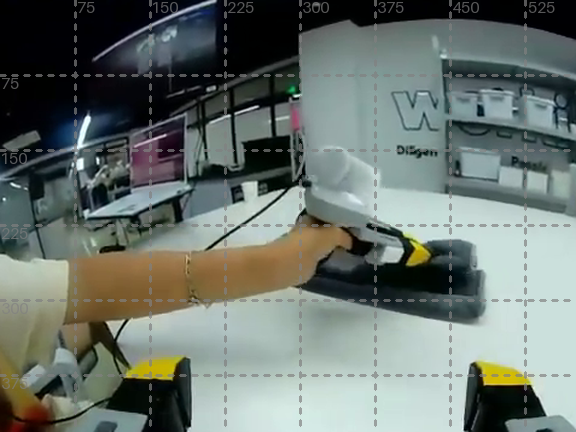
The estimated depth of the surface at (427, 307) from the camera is 11 inches.
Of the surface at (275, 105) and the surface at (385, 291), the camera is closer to the surface at (385, 291).
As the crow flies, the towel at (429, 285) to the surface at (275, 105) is 160 inches.
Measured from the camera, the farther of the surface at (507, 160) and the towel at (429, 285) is the surface at (507, 160).
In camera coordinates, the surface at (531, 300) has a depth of 9 inches.
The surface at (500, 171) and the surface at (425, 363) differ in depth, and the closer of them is the surface at (425, 363).
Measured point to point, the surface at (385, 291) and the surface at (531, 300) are 10 inches apart.
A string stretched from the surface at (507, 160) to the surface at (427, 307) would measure 105 inches.
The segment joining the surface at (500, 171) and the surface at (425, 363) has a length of 89 inches.
